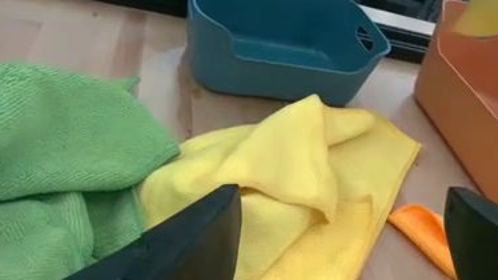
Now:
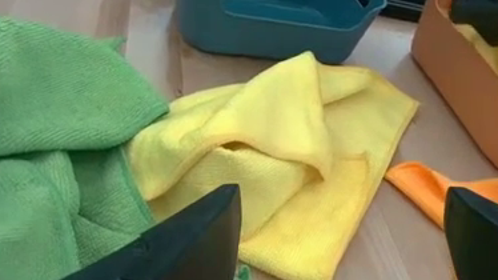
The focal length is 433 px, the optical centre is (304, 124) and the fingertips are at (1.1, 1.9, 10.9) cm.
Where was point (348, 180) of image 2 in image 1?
[352, 223]
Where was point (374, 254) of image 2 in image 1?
out of view
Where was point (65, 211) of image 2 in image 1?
[79, 253]
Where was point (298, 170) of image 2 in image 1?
[304, 213]
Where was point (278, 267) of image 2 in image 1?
out of view
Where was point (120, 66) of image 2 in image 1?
[134, 108]
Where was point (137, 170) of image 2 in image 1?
[148, 212]
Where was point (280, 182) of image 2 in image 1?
[286, 225]
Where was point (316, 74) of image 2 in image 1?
[322, 116]
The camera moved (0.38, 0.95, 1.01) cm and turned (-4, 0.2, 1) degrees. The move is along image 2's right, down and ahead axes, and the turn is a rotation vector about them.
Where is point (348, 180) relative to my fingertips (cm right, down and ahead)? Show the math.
In image 1: (352, 223)
Lens distortion: small
Without the rotation = (352, 223) rotated by (4, -0.2, -1) degrees = (351, 191)
Disparity in y = 191 - 180 = 11 px
Pixels from centre = 191 - 124 = 67 px
Depth = (focal length * move down - pixels from centre * move ahead) / disparity = (433 * 0.95 - 67 * 1.01) / 11 = (411.35 - 67.67) / 11 = 343.68 / 11 = 31.2 cm
Right of the camera = (x - centre x) * depth / focal length = (348 - 304) * 31.2 / 433 = 3.2 cm
Down from the camera = (y - centre y) * depth / focal length = (180 - 124) * 31.2 / 433 = 4.0 cm
Offset = (right, down, depth) - fingertips = (3.2, 4.0, 31.2) - (1.1, 1.9, 10.9) = (2.1, 2.1, 20.3) cm
Between the fingers? no
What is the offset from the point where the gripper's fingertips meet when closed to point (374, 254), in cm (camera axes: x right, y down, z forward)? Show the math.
In image 1: out of view, so can't triangulate
Estimated depth: about 29.0 cm
Right of the camera = (x - centre x) * depth / focal length = (374 - 304) * 29.0 / 433 = 4.7 cm
Down from the camera = (y - centre y) * depth / focal length = (254 - 124) * 29.0 / 433 = 8.7 cm
Offset = (right, down, depth) - fingertips = (4.7, 8.7, 29.0) - (1.1, 1.9, 10.9) = (3.6, 6.8, 18.1) cm
Between the fingers? no
